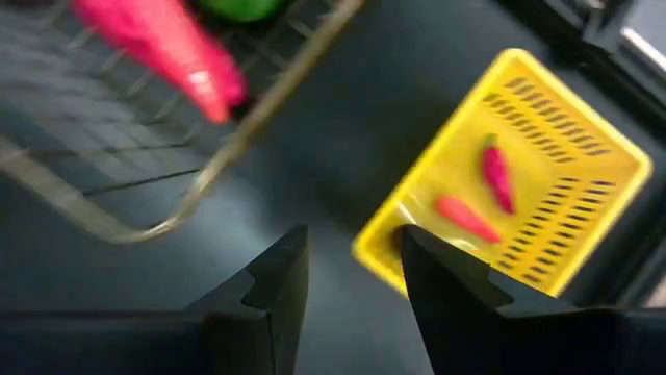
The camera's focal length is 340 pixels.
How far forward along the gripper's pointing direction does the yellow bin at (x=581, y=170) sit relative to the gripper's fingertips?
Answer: 13 cm
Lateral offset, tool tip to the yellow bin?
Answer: right: 16 cm
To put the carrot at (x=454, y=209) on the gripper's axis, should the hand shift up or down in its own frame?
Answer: down
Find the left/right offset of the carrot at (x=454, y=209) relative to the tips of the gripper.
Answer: right: 8 cm
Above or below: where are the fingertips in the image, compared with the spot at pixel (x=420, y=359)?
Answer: above
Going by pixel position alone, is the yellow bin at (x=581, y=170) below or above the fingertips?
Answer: above
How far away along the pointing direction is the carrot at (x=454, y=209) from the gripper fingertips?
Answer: 13 cm
